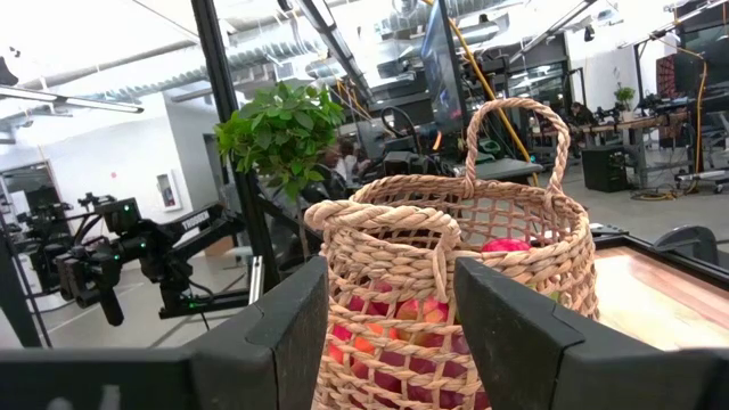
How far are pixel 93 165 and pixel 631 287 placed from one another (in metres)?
5.540

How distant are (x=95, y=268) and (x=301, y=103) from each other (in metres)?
0.490

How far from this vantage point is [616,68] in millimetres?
4793

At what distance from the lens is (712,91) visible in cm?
362.8

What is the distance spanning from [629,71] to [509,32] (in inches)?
63.86

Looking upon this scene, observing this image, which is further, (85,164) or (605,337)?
(85,164)

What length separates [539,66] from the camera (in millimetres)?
5332

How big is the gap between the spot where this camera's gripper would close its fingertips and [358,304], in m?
0.148

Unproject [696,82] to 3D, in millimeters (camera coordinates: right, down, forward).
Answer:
(3394, -1264, 3712)

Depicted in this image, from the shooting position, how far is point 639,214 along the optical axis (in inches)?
138.12

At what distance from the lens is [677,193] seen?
3847mm

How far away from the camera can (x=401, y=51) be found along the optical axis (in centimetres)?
527.3

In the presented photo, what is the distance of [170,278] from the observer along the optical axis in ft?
2.761

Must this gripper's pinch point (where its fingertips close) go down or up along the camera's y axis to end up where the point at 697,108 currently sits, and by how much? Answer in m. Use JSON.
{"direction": "up", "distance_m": 1.006}

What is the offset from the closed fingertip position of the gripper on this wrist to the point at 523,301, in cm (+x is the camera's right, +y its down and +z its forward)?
(2.2, 0.1, -3.4)

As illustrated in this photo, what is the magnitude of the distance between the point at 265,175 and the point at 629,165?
494.4 centimetres

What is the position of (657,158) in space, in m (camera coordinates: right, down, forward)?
(3.400, -0.555, 4.199)

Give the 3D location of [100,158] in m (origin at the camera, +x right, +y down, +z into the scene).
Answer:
(-3.296, -0.608, 4.611)

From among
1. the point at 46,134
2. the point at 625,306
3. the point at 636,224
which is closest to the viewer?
the point at 625,306

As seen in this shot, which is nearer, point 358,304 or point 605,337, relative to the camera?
point 605,337

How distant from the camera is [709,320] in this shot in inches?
17.15

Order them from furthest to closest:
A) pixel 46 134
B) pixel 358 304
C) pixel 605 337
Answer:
pixel 46 134
pixel 358 304
pixel 605 337

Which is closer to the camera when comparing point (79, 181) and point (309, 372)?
point (309, 372)

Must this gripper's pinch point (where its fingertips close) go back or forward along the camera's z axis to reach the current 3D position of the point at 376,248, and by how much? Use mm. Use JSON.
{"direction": "forward", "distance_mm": 124}

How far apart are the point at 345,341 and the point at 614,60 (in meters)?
5.977

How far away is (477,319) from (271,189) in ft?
2.380

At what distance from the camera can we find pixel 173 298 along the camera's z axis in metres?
0.841
